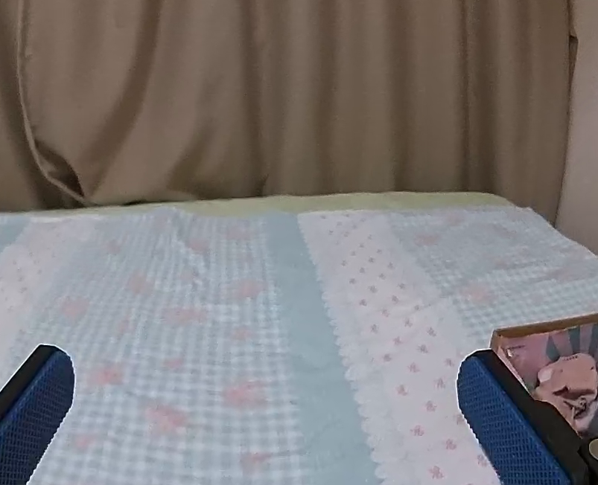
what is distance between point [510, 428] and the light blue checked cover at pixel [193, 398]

43.3 cm

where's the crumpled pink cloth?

in the open box

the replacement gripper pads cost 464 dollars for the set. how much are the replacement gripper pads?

464 dollars for the set

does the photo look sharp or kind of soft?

it looks a bit soft and grainy, with fairly dim indoor lighting.

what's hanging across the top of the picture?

it's a plain brown curtain with vertical folds.

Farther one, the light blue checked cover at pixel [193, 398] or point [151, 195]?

Point [151, 195]

